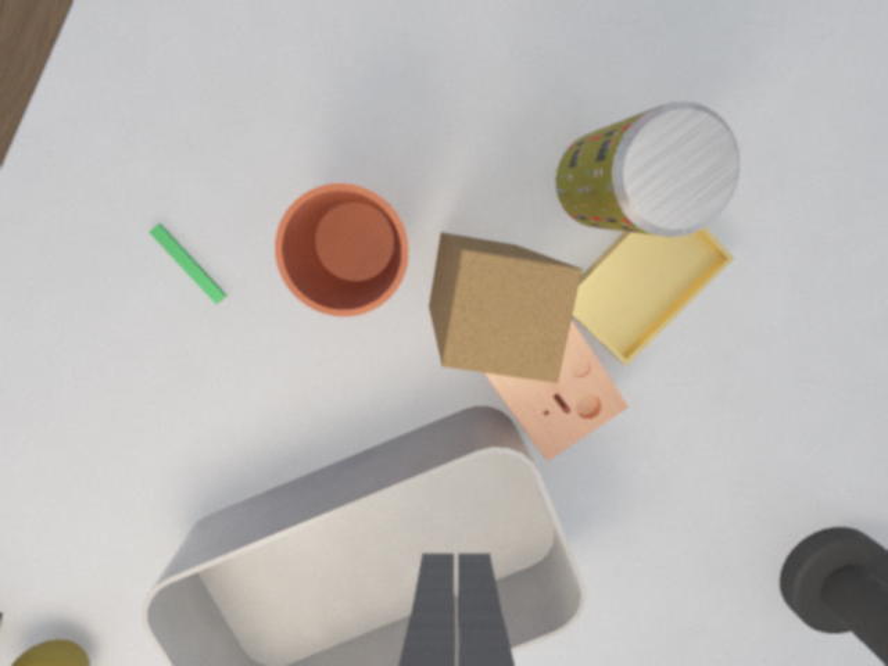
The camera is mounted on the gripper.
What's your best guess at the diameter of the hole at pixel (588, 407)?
18 mm
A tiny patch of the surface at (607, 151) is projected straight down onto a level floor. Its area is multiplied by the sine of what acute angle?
0°
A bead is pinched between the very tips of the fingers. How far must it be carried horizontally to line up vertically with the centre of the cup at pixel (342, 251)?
63 mm
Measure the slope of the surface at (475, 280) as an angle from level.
0°
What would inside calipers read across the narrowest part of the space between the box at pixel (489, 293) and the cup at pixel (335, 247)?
21 mm
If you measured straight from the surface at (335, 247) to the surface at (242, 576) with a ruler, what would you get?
268 mm
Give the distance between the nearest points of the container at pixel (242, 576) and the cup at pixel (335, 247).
109 mm
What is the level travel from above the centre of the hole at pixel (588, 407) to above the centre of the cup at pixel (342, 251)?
196 mm
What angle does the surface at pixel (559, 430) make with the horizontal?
0°
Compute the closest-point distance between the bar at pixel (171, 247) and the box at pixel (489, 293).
142 mm
